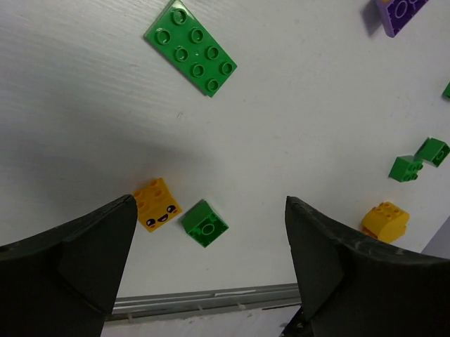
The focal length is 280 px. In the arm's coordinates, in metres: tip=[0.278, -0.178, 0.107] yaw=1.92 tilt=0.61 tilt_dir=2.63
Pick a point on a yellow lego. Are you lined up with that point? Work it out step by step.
Yellow lego: pixel (158, 207)
Spot straight below the gripper: (159, 142)
Offset right in the picture: about -0.014 m
Offset up in the picture: about -0.041 m
Picture right, in the arm's axes = (cos(yaw), sin(yaw)) = (cos(1.92), sin(1.92)) = (-0.342, 0.940)
Picture up, in the arm's axes = (-sin(yaw), cos(yaw)) = (-0.940, -0.342)
Move = offset right * picture right + offset up * picture up = -0.014 * (-0.342, 0.940) + (-0.041) * (-0.940, -0.342) = (0.043, 0.001) m
New position = tip + move = (0.278, -0.178) + (0.043, 0.001) = (0.321, -0.177) m
Distance to move = sqrt(0.043^2 + 0.001^2) = 0.043 m
Lined up (within 0.02 m)? 0.043 >= 0.02, so no
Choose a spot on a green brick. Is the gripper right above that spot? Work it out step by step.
Green brick: pixel (406, 166)
Spot straight below the gripper: (159, 142)
Offset right in the picture: about 0.328 m
Offset up in the picture: about -0.088 m
Picture right, in the arm's axes = (cos(yaw), sin(yaw)) = (cos(1.92), sin(1.92)) = (-0.342, 0.940)
Picture up, in the arm's axes = (-sin(yaw), cos(yaw)) = (-0.940, -0.342)
Move = offset right * picture right + offset up * picture up = 0.328 * (-0.342, 0.940) + (-0.088) * (-0.940, -0.342) = (-0.029, 0.338) m
New position = tip + move = (0.278, -0.178) + (-0.029, 0.338) = (0.249, 0.160) m
Distance to move = sqrt((-0.029)^2 + 0.338^2) = 0.339 m
Lined up (within 0.02 m)? 0.339 >= 0.02, so no
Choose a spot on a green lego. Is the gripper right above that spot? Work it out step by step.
Green lego: pixel (177, 34)
Spot straight below the gripper: (159, 142)
Offset right in the picture: about 0.017 m
Offset up in the picture: about 0.078 m
Picture right, in the arm's axes = (cos(yaw), sin(yaw)) = (cos(1.92), sin(1.92)) = (-0.342, 0.940)
Picture up, in the arm's axes = (-sin(yaw), cos(yaw)) = (-0.940, -0.342)
Move = offset right * picture right + offset up * picture up = 0.017 * (-0.342, 0.940) + 0.078 * (-0.940, -0.342) = (-0.079, -0.011) m
New position = tip + move = (0.278, -0.178) + (-0.079, -0.011) = (0.199, -0.189) m
Distance to move = sqrt((-0.079)^2 + (-0.011)^2) = 0.080 m
Lined up (within 0.02 m)? 0.080 >= 0.02, so no
